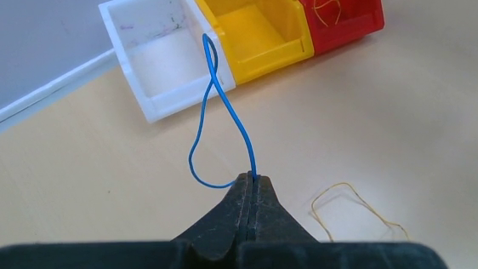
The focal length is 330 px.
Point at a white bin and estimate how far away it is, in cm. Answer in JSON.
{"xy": [156, 25], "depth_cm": 50.3}
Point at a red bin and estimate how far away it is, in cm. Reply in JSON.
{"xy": [359, 9], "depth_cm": 48.9}
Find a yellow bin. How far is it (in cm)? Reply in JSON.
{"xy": [258, 20], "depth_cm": 53.0}
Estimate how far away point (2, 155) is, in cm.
42.1
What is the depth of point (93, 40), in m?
0.488
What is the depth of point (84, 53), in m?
0.491
